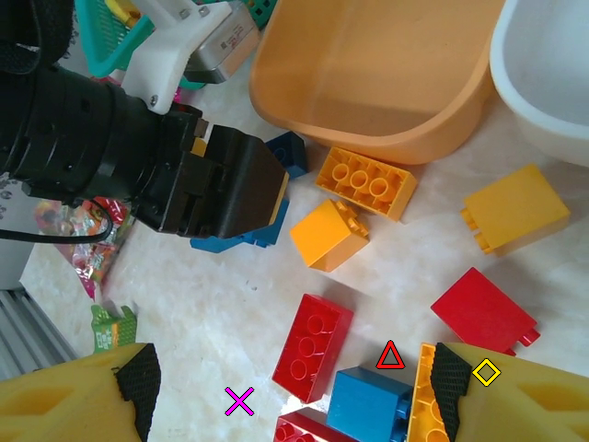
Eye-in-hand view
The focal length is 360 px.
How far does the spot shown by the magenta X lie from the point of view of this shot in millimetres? Approximately 285 millimeters.
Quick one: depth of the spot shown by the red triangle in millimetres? Maybe 232 millimeters.
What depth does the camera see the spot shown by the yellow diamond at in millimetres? 72 millimeters, roughly.
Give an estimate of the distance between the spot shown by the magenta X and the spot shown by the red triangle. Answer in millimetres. I'd say 131 millimeters.
